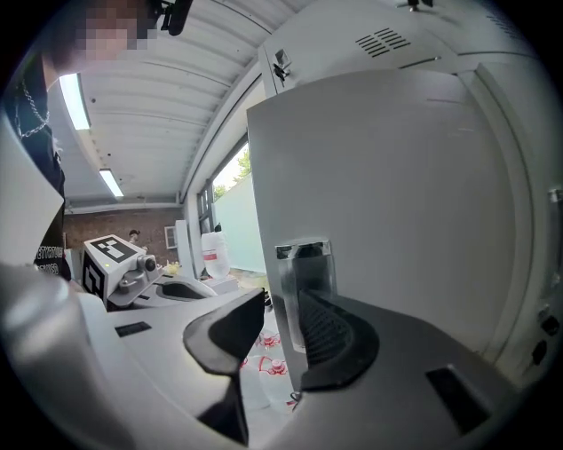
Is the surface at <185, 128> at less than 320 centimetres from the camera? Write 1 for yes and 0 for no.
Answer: 1
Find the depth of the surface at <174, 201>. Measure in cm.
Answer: 354.8 centimetres
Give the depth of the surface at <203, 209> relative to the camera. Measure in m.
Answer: 3.255 metres
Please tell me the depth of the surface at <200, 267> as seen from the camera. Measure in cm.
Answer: 310.8 centimetres
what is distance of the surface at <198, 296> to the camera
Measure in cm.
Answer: 14.7 centimetres
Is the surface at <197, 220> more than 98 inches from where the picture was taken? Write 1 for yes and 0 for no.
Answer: 1
